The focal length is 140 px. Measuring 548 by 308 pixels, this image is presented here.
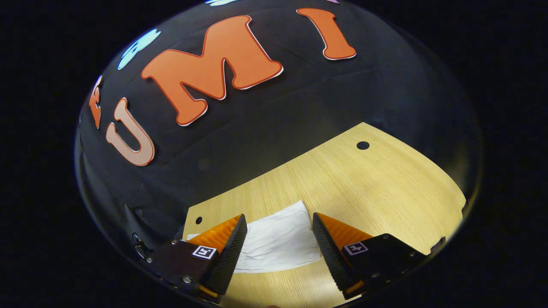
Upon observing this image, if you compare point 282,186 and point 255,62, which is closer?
point 255,62

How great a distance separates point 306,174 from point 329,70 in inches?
16.95

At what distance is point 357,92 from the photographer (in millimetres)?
418

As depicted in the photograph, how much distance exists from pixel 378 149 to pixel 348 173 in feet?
0.562

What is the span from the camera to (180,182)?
0.489 meters

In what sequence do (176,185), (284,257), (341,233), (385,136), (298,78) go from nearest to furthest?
(341,233) → (284,257) → (298,78) → (385,136) → (176,185)

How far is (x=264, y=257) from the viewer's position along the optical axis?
283 mm

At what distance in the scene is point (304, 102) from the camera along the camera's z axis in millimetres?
409

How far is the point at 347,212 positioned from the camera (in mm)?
306

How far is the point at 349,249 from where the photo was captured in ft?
0.201

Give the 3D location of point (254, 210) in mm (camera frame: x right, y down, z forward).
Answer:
(-74, 219, 461)

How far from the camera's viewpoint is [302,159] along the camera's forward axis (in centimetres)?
55.7

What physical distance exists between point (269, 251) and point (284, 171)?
0.350 meters

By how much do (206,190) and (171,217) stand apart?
38.7 centimetres

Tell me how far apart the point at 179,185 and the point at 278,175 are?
45.2 cm

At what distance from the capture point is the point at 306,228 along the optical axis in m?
0.312

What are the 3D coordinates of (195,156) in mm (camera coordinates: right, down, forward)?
(-285, -3, 431)

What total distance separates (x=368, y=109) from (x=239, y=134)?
573mm

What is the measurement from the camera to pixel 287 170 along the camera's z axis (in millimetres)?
553

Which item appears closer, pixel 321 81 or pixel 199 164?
pixel 321 81

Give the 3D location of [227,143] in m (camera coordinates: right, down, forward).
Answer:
(-0.159, -0.055, 0.435)

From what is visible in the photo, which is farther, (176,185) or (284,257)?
(176,185)

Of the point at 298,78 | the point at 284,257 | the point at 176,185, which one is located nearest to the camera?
the point at 284,257
